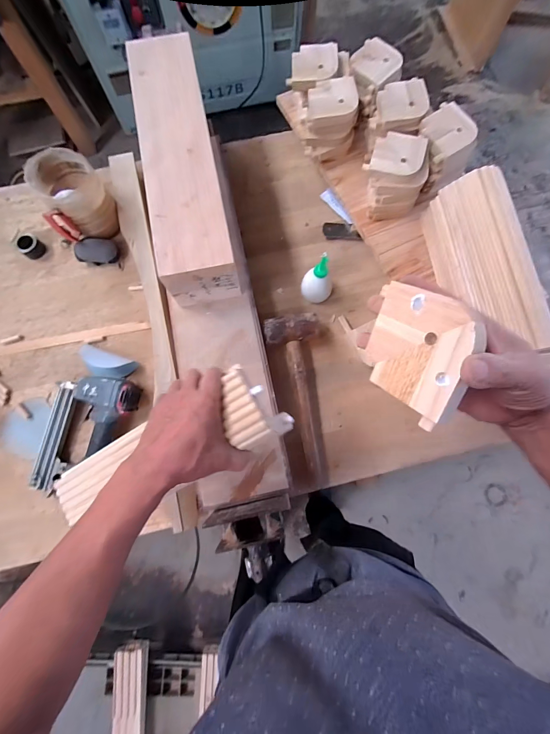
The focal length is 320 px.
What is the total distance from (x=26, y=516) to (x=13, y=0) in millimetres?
1734

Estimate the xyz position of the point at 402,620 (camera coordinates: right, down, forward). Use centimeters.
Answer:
(10.8, 21.4, 27.0)

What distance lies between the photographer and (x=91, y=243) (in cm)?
67.2

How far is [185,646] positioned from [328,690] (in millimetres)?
1261

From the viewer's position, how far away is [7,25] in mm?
1117

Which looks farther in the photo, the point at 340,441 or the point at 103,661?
the point at 103,661

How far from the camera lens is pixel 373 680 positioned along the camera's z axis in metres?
0.223

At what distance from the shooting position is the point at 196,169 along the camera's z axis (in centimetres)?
53.7

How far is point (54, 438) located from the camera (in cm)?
59.6

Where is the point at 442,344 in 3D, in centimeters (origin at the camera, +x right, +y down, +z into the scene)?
(13.6, -1.8, 25.8)

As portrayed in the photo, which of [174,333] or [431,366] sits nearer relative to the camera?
[431,366]

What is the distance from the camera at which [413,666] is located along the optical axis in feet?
0.755

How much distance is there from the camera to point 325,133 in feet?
2.105

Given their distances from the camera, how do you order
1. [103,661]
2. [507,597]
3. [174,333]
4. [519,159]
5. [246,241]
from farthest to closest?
[519,159]
[507,597]
[103,661]
[246,241]
[174,333]

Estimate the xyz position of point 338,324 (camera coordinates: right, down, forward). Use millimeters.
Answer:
(133, -89, 665)

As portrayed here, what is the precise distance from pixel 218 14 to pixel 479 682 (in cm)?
189.1

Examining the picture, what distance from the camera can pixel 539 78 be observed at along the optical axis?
5.066ft

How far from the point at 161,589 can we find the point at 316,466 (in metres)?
1.043

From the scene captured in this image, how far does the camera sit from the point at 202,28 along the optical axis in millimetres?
1240

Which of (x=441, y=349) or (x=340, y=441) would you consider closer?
(x=441, y=349)

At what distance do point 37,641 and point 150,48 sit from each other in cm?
86.9

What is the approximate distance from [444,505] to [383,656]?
4.326ft

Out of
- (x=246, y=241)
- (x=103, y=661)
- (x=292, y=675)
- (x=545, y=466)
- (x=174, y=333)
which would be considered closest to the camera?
(x=292, y=675)
